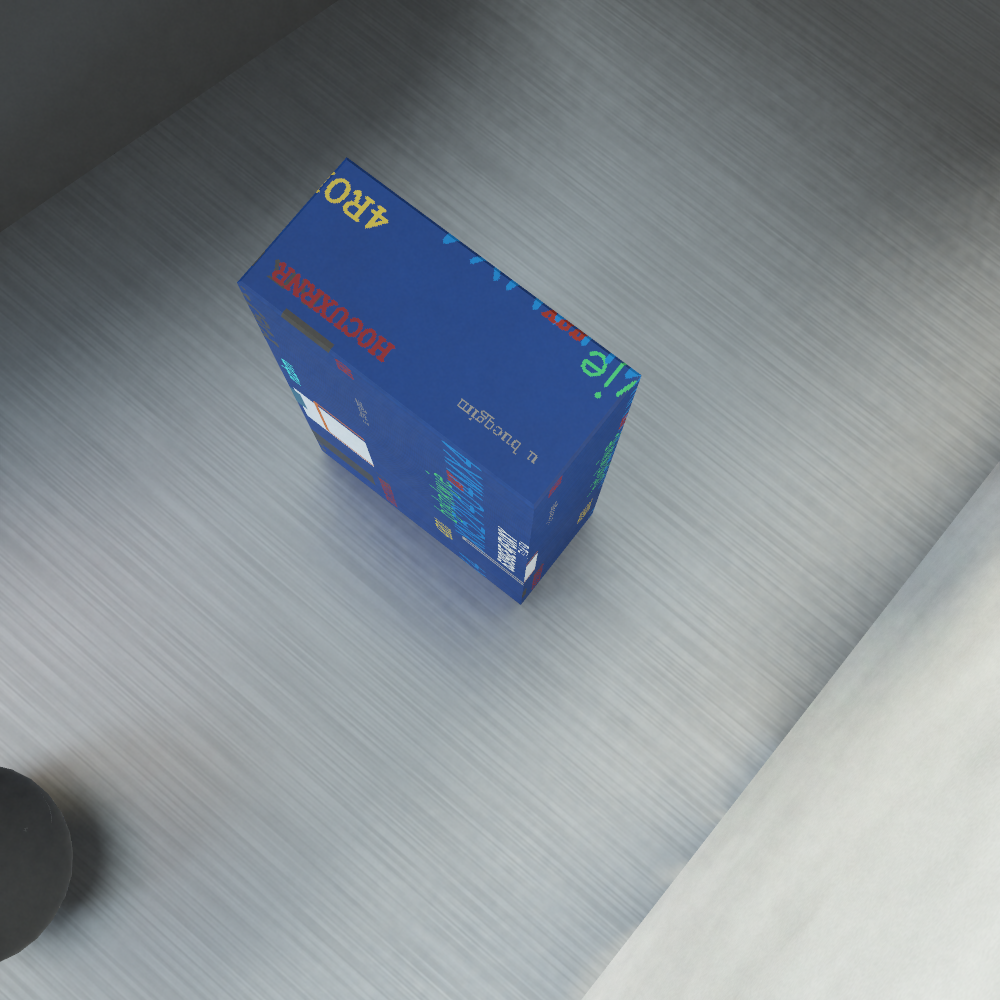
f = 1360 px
straight-line distance the box at [439, 378] to the point at [446, 270]: 1.0 inches.
the box at [439, 378] distance from viewpoint: 11.8 inches.
distance the point at [67, 95] to the point at [473, 105]: 5.5 inches.
camera range to the point at [757, 800]: 15.8 inches.
viewer distance to the point at [473, 105]: 19.1 inches.
3D distance between the point at [385, 168] and the point at [71, 147]: 4.2 inches.
est. distance the point at [945, 408] to the point at [757, 800]: 6.1 inches.
